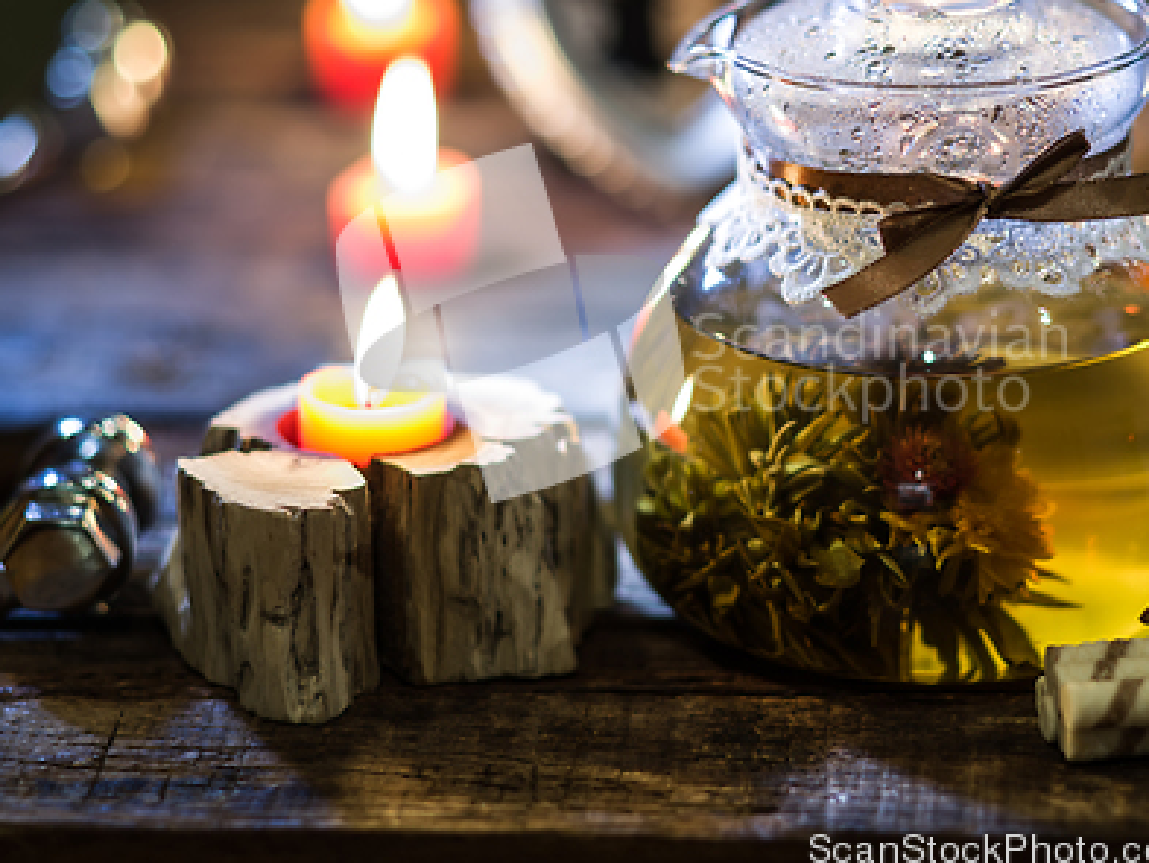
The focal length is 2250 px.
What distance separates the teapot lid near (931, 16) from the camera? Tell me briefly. Somewhere near 49.6 cm.
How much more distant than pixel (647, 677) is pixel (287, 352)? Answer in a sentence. The gap is 19.1 cm.
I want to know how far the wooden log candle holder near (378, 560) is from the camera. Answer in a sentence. It's 51.7 cm away.
